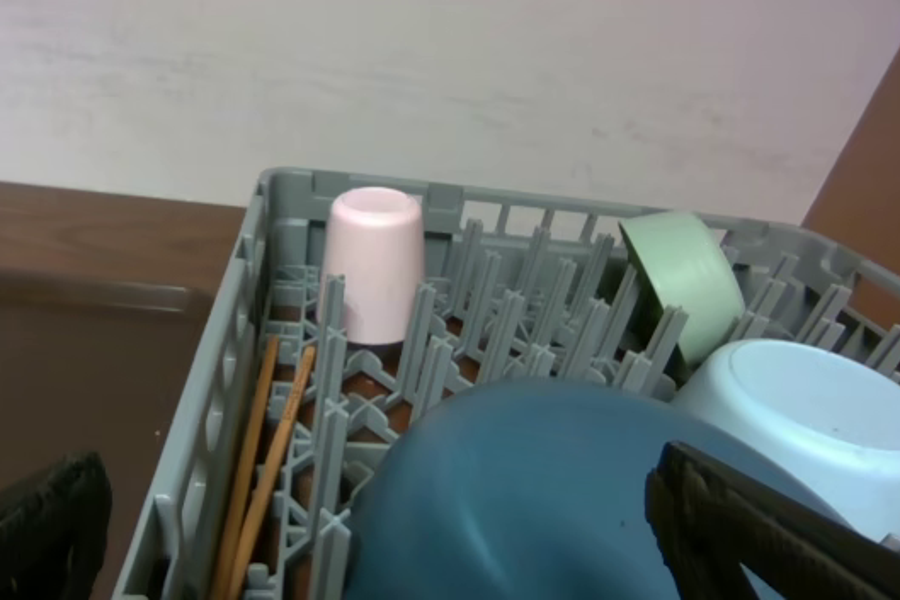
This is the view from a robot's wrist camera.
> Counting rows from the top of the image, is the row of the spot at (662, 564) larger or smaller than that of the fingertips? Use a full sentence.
The row number is larger for the spot at (662, 564).
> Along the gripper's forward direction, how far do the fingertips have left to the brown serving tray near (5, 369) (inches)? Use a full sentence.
The approach-axis offset between the TCP and the brown serving tray near (5, 369) is 8.6 inches.
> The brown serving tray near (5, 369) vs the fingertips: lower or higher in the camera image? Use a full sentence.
In the camera image, the brown serving tray near (5, 369) appears higher than the fingertips.
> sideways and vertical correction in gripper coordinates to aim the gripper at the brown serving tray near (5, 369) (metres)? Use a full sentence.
It's 0.229 metres to the left and 0.116 metres down in the gripper's frame.
